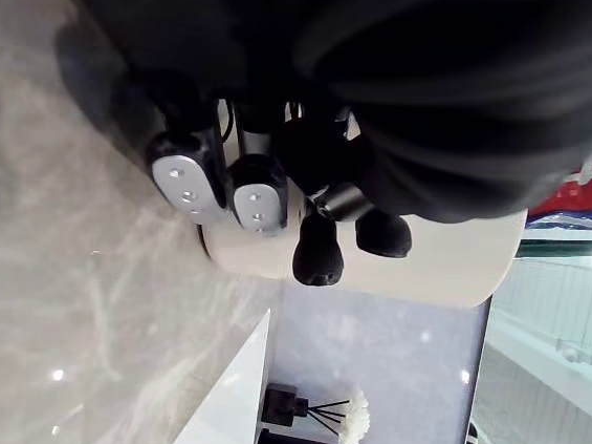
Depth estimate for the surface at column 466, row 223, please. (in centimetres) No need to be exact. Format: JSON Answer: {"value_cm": 14}
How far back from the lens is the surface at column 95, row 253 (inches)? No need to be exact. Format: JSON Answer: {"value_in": 4}
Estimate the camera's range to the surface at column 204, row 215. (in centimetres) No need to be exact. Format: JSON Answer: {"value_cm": 11}
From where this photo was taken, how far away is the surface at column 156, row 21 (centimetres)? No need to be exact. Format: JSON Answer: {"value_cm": 7}
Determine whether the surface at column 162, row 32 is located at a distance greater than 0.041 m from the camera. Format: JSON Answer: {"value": true}
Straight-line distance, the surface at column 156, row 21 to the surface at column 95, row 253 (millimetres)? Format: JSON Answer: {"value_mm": 69}
